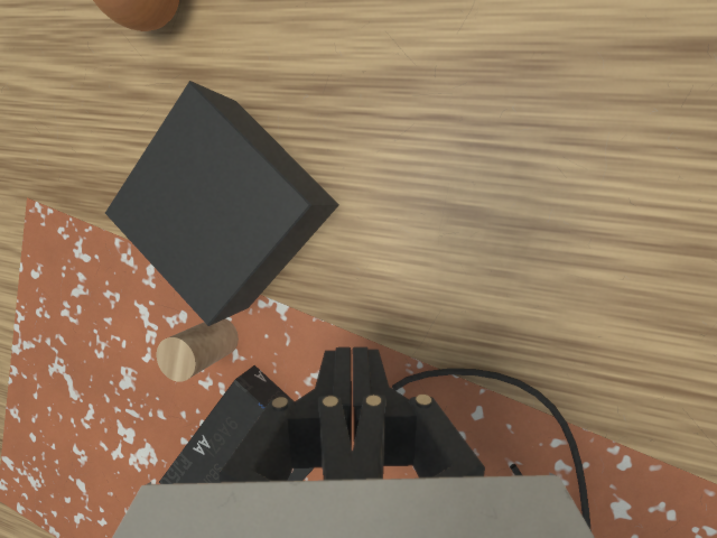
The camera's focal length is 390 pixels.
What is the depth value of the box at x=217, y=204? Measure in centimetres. 18.2 cm.
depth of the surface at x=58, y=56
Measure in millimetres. 241 mm.
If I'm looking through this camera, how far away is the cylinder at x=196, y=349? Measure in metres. 0.202 m.
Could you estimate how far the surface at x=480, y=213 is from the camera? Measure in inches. 7.4 in.
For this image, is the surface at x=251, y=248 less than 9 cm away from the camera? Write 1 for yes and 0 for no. 0
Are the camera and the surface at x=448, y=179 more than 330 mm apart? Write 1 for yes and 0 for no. 0
